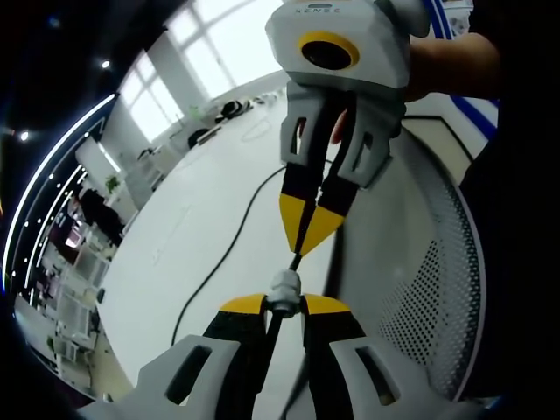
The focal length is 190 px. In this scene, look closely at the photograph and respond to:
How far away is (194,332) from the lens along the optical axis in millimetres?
318

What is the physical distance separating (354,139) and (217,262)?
426mm

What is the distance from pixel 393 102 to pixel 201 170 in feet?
3.098

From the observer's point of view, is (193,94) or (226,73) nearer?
(226,73)

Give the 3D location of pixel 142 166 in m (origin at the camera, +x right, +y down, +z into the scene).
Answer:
(-2.317, -0.739, 2.333)

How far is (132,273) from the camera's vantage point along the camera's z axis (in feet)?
1.830

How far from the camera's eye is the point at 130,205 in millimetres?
2309

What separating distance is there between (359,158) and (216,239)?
460mm

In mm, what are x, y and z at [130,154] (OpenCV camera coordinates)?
(-4125, -1549, 3572)

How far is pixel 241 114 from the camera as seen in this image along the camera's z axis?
139.8 cm

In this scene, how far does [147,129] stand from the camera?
292.7cm

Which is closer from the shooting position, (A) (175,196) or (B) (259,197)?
(B) (259,197)

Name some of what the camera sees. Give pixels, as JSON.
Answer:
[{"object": "cable gland", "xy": [285, 290]}]

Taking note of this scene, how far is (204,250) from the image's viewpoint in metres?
0.478

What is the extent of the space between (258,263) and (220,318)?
0.321 meters

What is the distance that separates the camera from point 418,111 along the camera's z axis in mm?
1582

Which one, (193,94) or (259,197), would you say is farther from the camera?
(193,94)

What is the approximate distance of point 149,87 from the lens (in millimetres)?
2162
